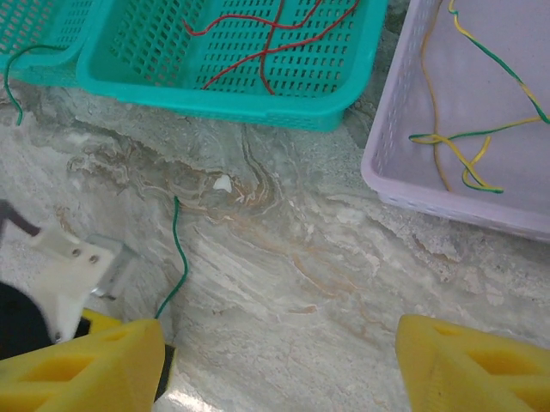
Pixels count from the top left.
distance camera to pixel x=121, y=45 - 0.325 metres.
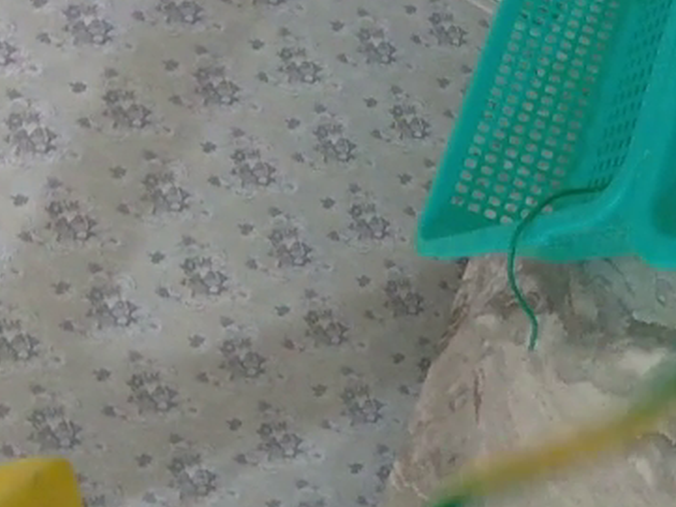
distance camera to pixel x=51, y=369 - 0.671 metres.
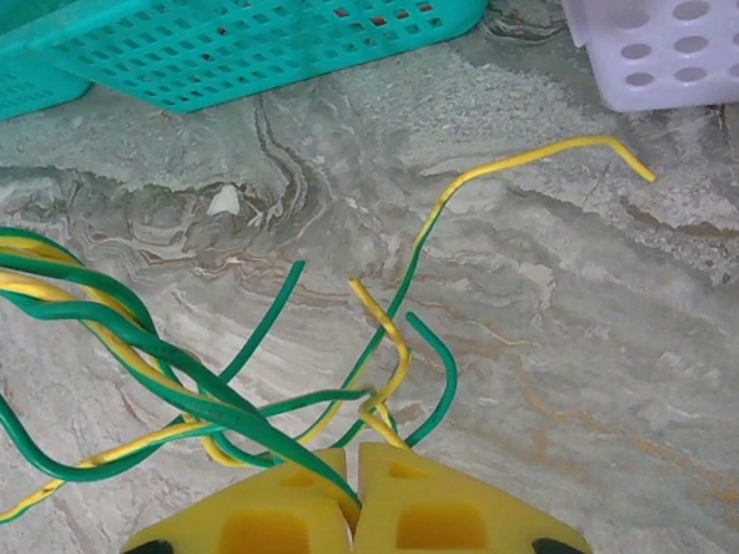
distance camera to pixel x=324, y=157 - 0.277 metres.
